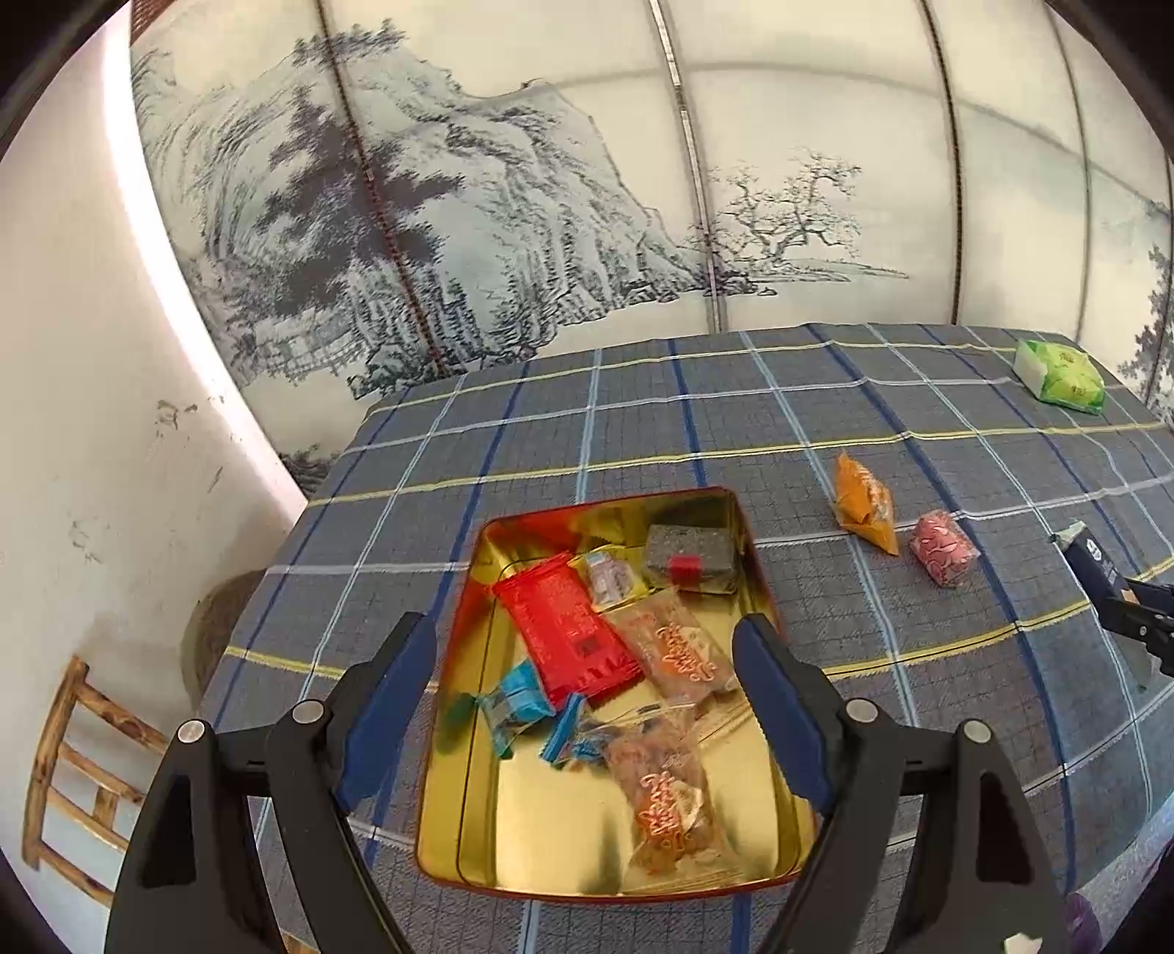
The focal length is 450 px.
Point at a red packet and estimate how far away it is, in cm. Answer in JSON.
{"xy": [577, 654], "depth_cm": 25.9}
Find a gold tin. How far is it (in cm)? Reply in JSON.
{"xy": [519, 826], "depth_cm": 19.6}
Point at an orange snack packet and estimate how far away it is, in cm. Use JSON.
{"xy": [862, 498], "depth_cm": 27.5}
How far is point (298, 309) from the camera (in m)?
0.66
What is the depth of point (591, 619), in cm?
27.6
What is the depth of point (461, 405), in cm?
58.9
